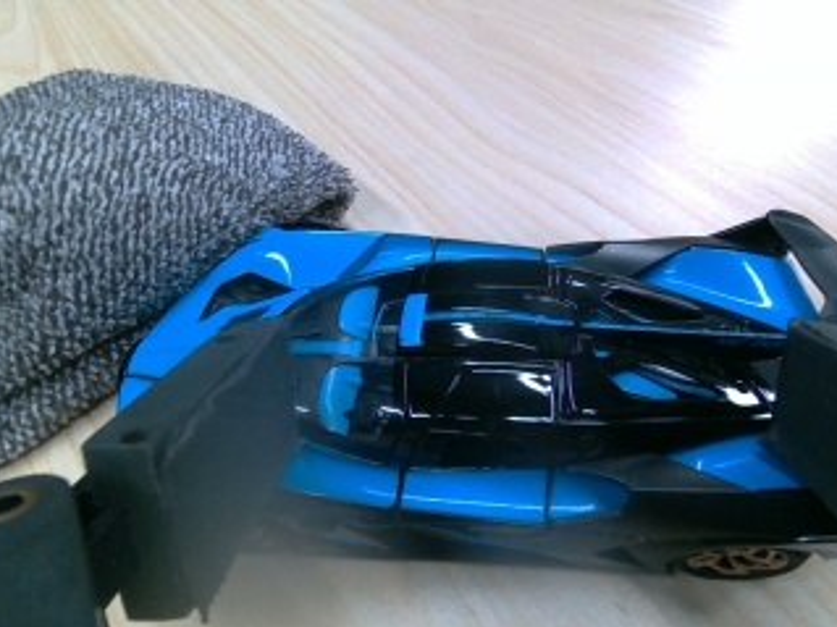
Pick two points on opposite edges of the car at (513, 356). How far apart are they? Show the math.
True size ~ 6.1 cm
Edges: (510, 245), (520, 555)
Size in the image = sqrt((520 - 510)**2 + (555 - 245)**2) = 310 px
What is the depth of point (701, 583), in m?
0.106
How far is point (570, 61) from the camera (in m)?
0.230
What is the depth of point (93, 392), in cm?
12.6
